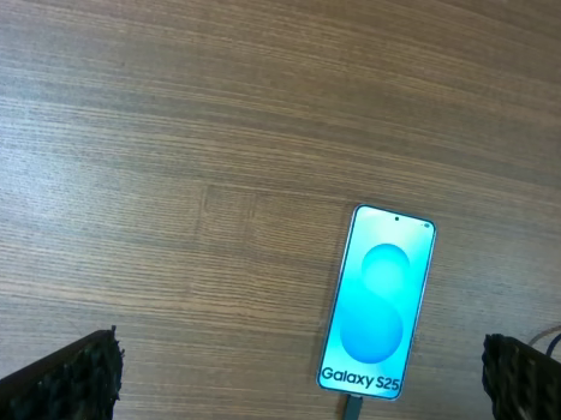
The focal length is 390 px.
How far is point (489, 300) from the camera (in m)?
0.34
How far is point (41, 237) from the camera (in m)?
0.27
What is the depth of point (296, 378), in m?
0.30
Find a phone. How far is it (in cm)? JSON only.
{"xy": [393, 238], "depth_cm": 31.0}
